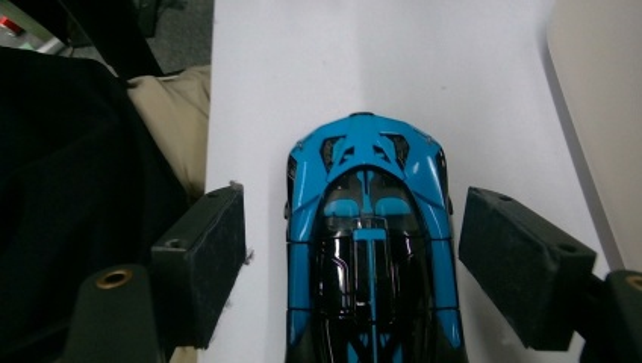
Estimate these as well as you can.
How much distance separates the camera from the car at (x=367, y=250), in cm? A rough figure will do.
approx. 12 cm
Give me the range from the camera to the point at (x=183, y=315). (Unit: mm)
approx. 67 mm
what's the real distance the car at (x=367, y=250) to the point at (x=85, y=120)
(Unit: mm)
approx. 258 mm
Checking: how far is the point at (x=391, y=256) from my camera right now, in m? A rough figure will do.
approx. 0.12 m
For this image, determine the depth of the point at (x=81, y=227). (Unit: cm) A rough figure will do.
approx. 21 cm
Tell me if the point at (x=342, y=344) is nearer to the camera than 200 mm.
yep
